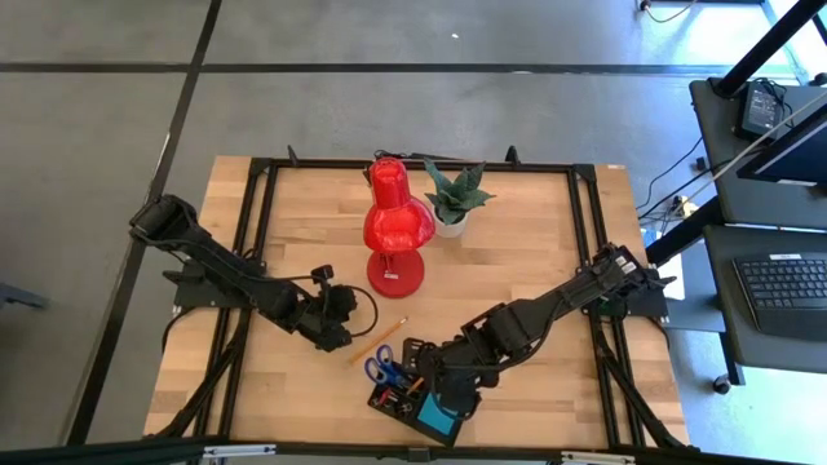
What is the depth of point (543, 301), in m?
0.60
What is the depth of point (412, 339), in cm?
69.3
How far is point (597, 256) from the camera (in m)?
0.68
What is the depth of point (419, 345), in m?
0.69
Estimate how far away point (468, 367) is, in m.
0.59
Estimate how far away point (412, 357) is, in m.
0.68
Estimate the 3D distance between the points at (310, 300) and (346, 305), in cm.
8.6
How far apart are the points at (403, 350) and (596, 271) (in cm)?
33.0
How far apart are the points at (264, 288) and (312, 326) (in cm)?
11.0
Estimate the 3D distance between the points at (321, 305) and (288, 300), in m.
0.10
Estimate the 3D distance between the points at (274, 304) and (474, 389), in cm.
38.3
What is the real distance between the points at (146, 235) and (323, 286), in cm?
35.6
